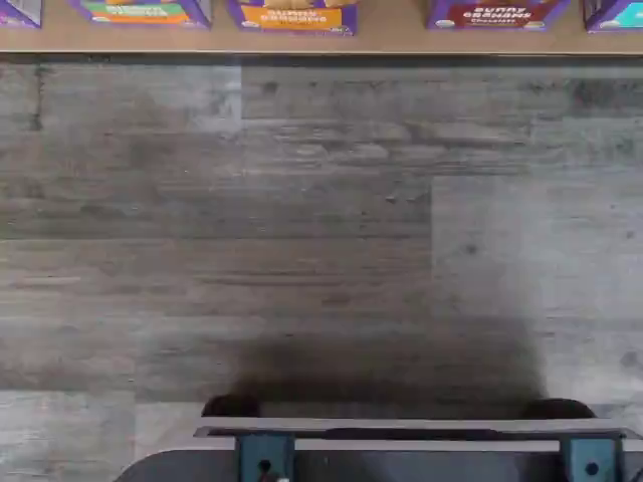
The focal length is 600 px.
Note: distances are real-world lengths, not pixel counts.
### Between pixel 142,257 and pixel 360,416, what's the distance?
353 millimeters

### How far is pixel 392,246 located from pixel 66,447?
501 millimeters

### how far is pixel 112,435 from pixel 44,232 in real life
280 millimeters

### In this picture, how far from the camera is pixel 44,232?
799 millimeters

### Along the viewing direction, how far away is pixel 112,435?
798 millimeters

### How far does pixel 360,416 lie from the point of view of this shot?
793 millimeters

